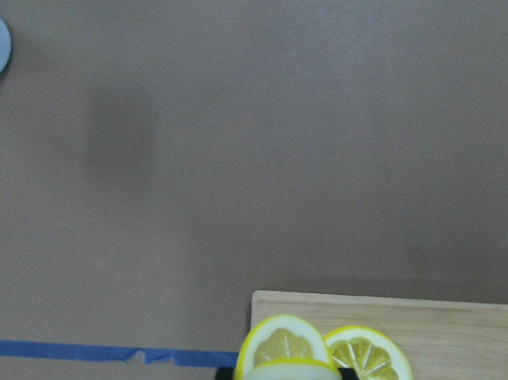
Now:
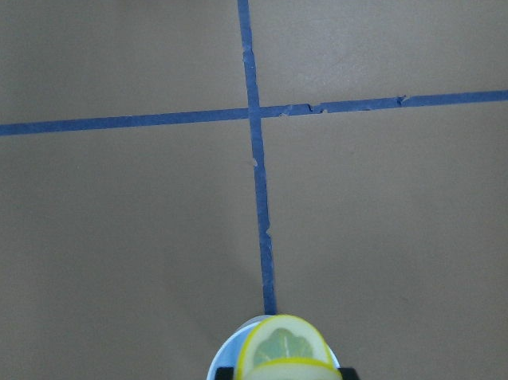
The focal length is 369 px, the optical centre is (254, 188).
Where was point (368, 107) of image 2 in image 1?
out of view
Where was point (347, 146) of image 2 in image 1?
out of view
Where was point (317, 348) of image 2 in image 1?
moved
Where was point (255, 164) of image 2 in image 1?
out of view
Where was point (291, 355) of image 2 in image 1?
moved
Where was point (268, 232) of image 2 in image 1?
out of view
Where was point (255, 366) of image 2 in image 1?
moved
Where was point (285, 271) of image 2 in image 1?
out of view
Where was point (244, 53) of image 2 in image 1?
out of view
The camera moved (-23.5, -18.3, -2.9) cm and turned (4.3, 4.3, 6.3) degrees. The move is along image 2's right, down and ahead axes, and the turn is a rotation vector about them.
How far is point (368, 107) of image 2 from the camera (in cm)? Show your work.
Match in image 1: out of view, so can't triangulate
Estimated depth ~ 31.9 cm
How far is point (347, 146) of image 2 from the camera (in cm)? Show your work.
Match in image 1: out of view, so can't triangulate
Estimated depth ~ 31.2 cm
